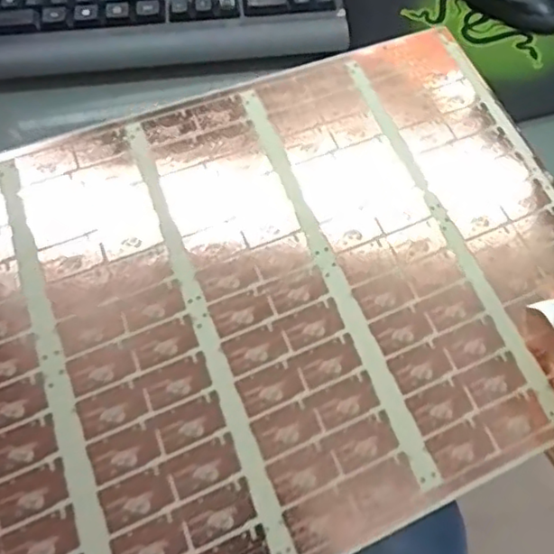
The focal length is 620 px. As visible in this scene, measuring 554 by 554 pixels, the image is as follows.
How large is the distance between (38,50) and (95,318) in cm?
23.0

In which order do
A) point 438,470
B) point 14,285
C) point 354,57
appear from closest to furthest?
point 438,470 < point 14,285 < point 354,57

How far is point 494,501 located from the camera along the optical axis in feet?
3.596

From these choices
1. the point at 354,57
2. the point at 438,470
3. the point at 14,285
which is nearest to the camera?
the point at 438,470

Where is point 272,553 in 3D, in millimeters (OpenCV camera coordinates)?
(1, 137, 345)

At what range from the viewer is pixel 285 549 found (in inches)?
13.61

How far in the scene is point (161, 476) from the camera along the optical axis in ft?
1.175

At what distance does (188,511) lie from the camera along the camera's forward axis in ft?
1.156

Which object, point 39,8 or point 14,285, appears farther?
point 39,8

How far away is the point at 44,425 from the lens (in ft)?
1.203

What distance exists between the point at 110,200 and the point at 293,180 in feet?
0.399

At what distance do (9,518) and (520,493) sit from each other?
944mm

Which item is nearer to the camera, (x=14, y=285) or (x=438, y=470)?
(x=438, y=470)

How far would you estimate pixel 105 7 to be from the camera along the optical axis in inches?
18.90

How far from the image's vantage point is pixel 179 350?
0.380 meters

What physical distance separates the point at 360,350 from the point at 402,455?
0.062 m

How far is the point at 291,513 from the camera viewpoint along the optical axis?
1.149 ft

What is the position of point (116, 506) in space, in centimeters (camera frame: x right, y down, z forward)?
(-8.0, 11.4, 35.3)

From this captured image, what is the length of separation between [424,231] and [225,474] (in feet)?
0.620

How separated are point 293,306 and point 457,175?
5.89 inches

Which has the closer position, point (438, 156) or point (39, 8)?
point (438, 156)

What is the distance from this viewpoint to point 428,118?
17.35 inches

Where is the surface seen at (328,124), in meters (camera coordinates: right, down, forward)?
(0.039, -0.112, 0.433)
